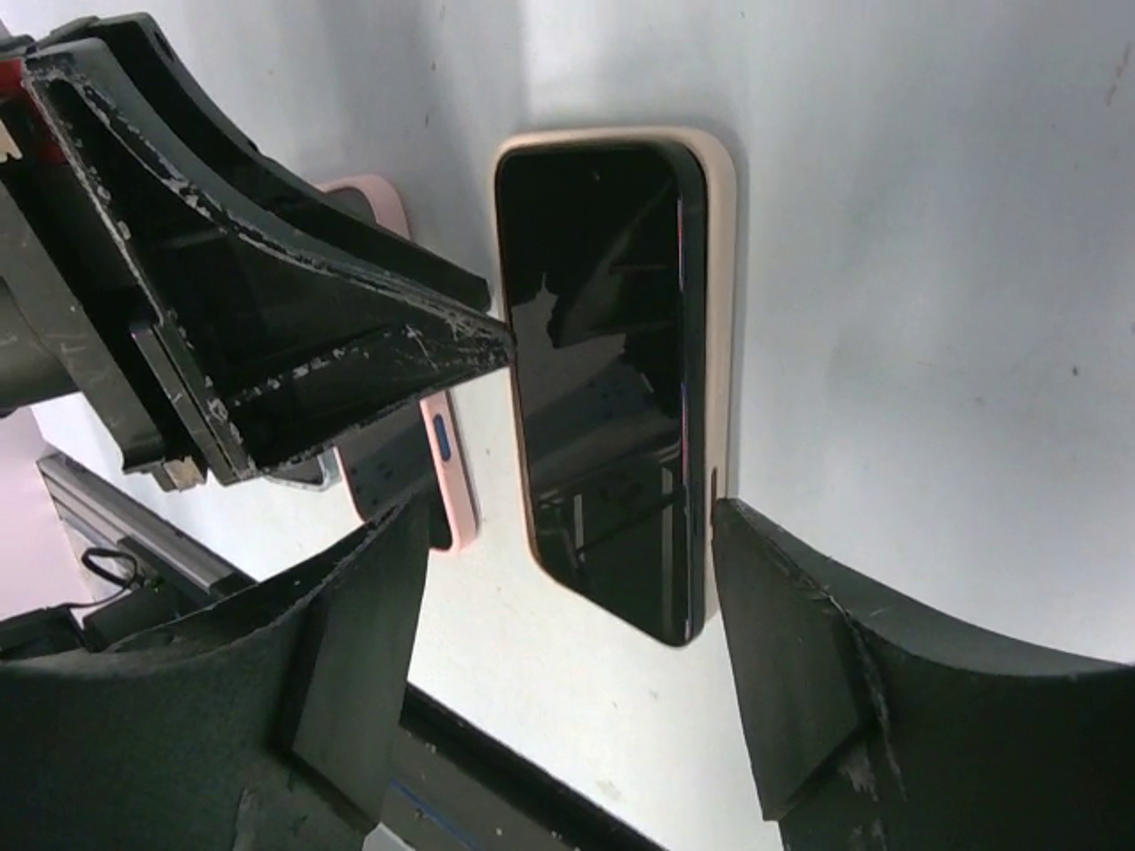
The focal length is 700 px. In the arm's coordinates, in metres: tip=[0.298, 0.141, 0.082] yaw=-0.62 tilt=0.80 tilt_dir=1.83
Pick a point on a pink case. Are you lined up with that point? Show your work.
Pink case: at (383, 199)
Spot straight below the gripper: (693, 430)
Error right in the picture: about -0.125 m
Error up in the picture: about 0.053 m
Picture right, in the arm's axes = (cos(yaw), sin(yaw)) = (cos(-0.62), sin(-0.62)) = (0.814, -0.581)
Picture up, in the arm's axes = (-sin(yaw), cos(yaw)) = (0.581, 0.814)
Move = error right * picture right + error up * picture up = -0.125 * (0.814, -0.581) + 0.053 * (0.581, 0.814) = (-0.071, 0.116) m
Target = tip + move = (0.298, 0.141) + (-0.071, 0.116) = (0.227, 0.257) m
Length of the move = sqrt((-0.071)^2 + 0.116^2) = 0.136 m
Lined up (within 0.02 m)? 0.136 >= 0.02, so no
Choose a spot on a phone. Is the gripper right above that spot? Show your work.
Phone: at (616, 220)
Spot straight below the gripper: (693, 430)
Error right in the picture: about -0.025 m
Error up in the picture: about 0.054 m
Picture right, in the arm's axes = (cos(yaw), sin(yaw)) = (cos(-0.62), sin(-0.62)) = (0.814, -0.581)
Picture up, in the arm's axes = (-sin(yaw), cos(yaw)) = (0.581, 0.814)
Move = error right * picture right + error up * picture up = -0.025 * (0.814, -0.581) + 0.054 * (0.581, 0.814) = (0.011, 0.058) m
Target = tip + move = (0.298, 0.141) + (0.011, 0.058) = (0.309, 0.199) m
Length of the move = sqrt(0.011^2 + 0.058^2) = 0.059 m
Lined up (within 0.02 m)? 0.059 >= 0.02, so no
